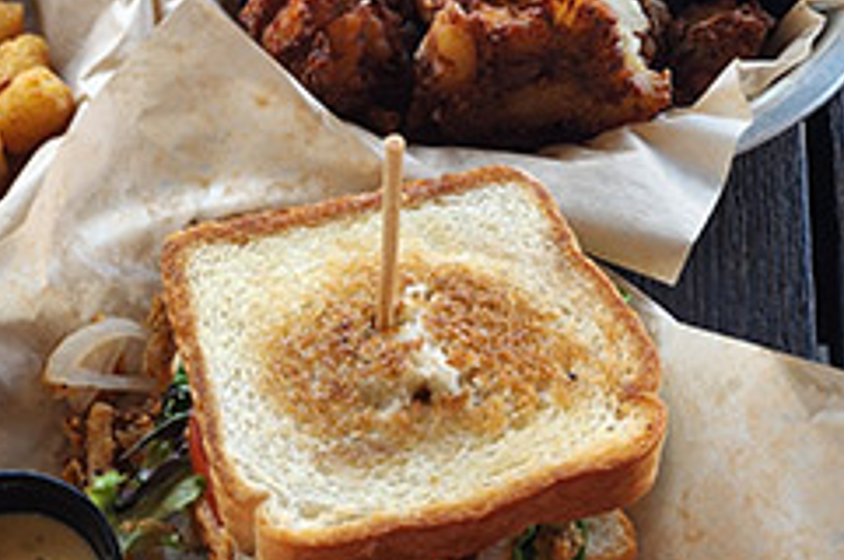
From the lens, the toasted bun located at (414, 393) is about 55 cm away.
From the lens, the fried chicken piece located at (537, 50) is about 63 cm away.
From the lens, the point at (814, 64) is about 64 cm away.
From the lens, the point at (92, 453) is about 59 cm away.
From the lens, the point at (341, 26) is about 65 cm away.
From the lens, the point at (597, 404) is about 54 cm away.
